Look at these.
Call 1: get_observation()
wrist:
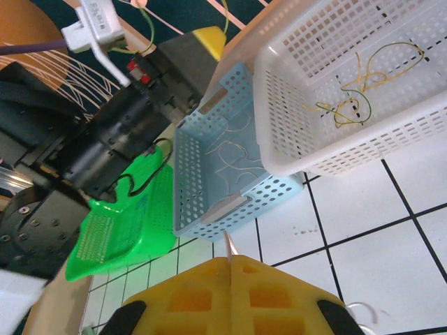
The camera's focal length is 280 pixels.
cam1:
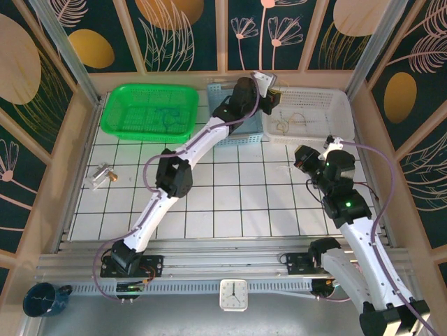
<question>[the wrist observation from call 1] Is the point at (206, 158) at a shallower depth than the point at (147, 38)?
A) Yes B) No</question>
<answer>B) No</answer>
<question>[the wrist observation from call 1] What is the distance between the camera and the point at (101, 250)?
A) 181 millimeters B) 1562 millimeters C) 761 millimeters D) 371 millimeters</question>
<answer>C) 761 millimeters</answer>
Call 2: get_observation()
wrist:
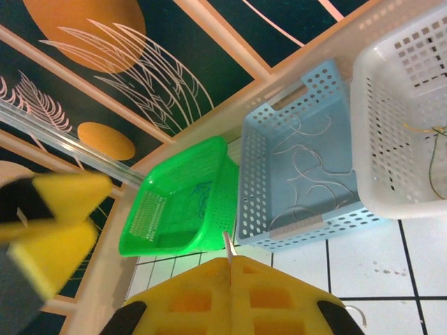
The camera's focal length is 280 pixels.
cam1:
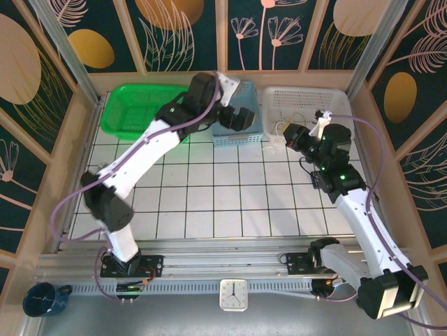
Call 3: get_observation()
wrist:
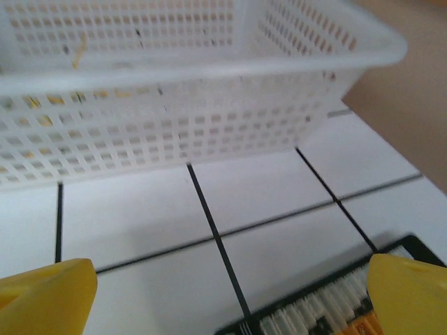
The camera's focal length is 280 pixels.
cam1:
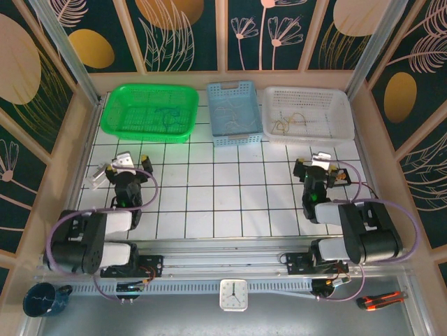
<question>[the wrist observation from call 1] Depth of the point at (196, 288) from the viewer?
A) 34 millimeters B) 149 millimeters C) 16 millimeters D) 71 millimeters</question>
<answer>D) 71 millimeters</answer>
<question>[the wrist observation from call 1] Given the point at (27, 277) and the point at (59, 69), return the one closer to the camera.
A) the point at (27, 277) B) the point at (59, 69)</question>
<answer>A) the point at (27, 277)</answer>
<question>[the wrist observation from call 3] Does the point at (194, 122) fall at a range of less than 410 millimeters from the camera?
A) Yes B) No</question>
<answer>A) Yes</answer>
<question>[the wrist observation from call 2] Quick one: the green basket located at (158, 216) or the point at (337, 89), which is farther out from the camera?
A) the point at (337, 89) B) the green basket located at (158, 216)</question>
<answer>B) the green basket located at (158, 216)</answer>
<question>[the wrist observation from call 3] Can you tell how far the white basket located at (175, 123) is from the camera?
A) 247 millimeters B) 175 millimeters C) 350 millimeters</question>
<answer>B) 175 millimeters</answer>
